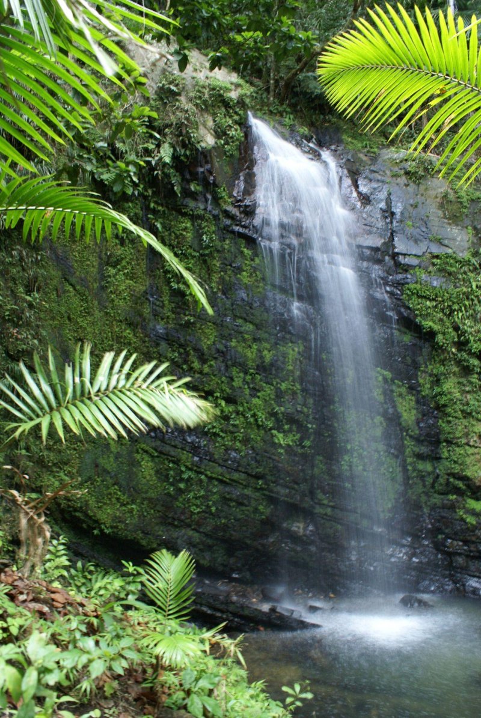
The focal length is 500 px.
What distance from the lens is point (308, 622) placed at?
227 inches

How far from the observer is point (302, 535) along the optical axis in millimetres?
6426

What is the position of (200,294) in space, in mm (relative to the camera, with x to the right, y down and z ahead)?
(-218, -355, 2748)

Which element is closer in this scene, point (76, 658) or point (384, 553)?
point (76, 658)

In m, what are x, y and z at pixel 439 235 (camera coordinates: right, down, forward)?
(3.19, -1.99, 8.08)

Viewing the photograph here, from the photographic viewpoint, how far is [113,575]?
3.37 m

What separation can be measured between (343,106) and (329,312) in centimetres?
513

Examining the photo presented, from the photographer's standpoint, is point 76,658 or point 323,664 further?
point 323,664

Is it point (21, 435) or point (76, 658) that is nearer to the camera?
point (76, 658)

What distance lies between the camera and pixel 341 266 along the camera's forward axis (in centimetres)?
754

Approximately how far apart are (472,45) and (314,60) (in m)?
9.45

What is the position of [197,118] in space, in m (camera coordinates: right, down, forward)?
(-0.59, -3.33, 6.95)

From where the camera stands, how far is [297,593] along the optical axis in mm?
6316

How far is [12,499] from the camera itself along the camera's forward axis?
2.56 meters

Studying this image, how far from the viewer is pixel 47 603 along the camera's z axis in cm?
258

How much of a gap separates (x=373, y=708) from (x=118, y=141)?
635cm

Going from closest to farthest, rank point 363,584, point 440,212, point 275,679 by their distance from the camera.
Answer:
point 275,679 → point 363,584 → point 440,212

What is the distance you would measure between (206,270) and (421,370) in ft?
11.5

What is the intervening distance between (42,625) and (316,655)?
3.74 meters

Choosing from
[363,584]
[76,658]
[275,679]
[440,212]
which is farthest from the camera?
[440,212]

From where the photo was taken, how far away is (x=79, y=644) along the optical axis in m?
2.18

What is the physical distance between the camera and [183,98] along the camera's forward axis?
6.95 meters

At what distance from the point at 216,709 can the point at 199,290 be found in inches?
82.0
